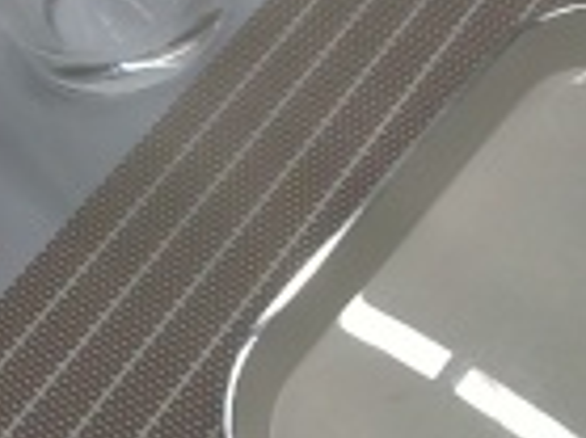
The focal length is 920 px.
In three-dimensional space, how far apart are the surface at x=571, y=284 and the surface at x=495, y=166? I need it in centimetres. 3
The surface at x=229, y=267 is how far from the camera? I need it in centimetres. 22
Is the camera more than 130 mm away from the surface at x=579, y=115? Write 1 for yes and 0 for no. 1
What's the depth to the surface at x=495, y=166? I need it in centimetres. 23
